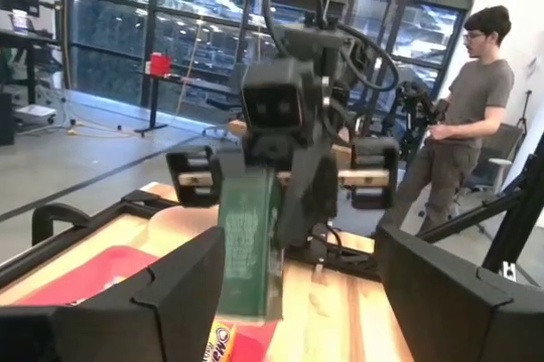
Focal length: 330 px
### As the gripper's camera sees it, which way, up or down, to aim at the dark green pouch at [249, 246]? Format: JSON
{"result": "down"}

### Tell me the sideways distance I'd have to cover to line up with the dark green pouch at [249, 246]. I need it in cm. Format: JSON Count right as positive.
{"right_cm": -2.4}

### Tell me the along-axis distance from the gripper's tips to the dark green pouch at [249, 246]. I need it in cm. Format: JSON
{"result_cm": 5.0}

